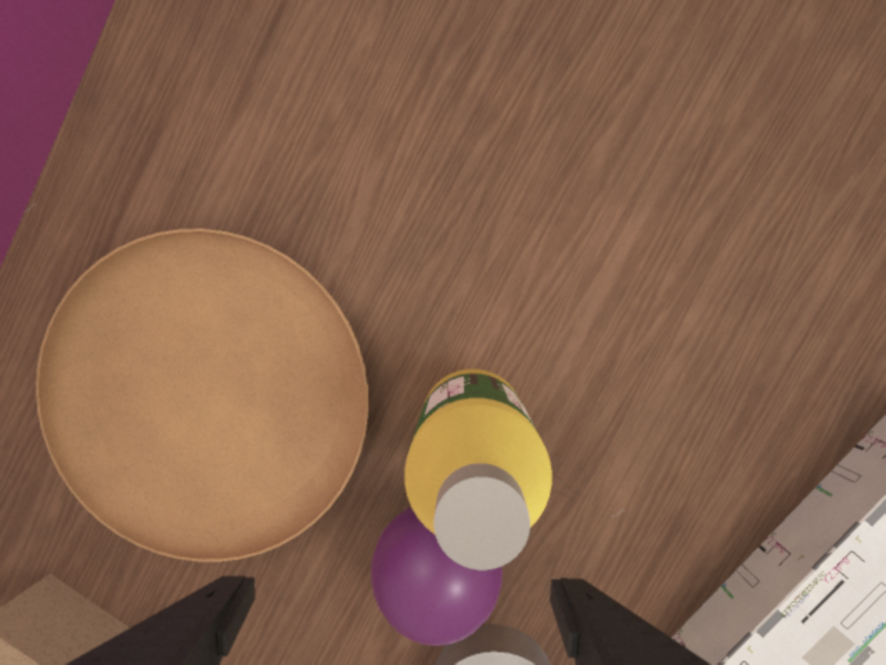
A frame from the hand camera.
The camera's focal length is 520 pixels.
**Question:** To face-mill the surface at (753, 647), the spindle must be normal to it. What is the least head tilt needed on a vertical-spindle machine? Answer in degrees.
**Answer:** Approx. 0 deg

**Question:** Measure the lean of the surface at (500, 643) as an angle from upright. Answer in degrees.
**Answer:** Approx. 1 deg

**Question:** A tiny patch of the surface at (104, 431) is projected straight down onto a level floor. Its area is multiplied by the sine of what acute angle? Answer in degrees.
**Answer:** Approx. 88 deg

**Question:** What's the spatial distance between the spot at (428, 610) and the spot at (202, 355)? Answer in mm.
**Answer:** Approx. 180 millimetres

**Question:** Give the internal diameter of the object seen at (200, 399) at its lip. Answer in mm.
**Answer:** Approx. 177 millimetres

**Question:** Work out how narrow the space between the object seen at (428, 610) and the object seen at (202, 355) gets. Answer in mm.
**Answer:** Approx. 30 millimetres

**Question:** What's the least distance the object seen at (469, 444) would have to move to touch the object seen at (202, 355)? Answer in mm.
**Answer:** Approx. 28 millimetres

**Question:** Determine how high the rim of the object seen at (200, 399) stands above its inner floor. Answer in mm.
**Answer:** Approx. 16 millimetres

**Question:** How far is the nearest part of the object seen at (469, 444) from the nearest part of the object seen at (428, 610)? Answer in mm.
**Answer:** Approx. 10 millimetres

